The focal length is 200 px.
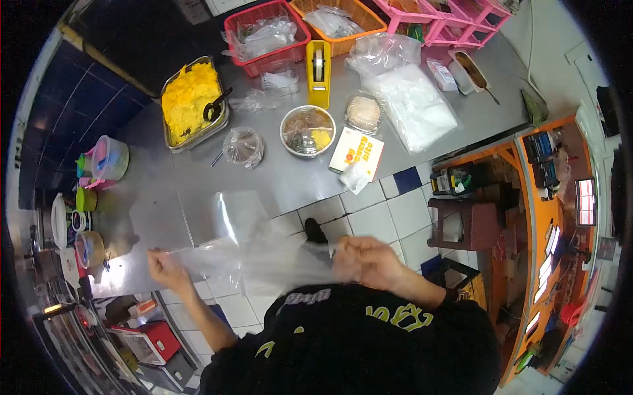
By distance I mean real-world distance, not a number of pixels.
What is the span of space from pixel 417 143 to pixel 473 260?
1.463 metres

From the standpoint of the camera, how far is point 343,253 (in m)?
0.249

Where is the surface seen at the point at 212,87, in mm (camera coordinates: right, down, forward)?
(-285, -295, 438)

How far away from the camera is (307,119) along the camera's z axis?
18.42 inches

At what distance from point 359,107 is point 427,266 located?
1.360 metres

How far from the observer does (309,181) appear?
0.532 meters

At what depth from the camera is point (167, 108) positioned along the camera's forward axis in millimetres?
431

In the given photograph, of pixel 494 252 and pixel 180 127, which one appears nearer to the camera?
pixel 180 127

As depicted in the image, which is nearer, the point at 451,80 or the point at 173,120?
the point at 173,120

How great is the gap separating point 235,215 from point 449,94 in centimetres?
72.6

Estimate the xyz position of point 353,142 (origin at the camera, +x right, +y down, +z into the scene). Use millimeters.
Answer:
(86, -128, 466)

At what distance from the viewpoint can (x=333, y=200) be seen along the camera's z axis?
1340 millimetres

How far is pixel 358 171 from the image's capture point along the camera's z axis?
1.508ft

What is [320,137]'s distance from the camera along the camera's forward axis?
1.477ft

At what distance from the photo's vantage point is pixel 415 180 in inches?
52.82

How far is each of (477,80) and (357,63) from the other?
43.6cm

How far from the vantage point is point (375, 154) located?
0.463m

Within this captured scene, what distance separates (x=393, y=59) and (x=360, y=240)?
0.540 m

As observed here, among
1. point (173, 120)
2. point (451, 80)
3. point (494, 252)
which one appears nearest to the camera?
point (173, 120)

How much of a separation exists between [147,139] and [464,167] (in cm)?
169.8

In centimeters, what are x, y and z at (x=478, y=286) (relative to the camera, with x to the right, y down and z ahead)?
(101.9, 57.2, 88.4)

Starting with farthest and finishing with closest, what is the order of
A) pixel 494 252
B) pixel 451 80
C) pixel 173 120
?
pixel 494 252, pixel 451 80, pixel 173 120
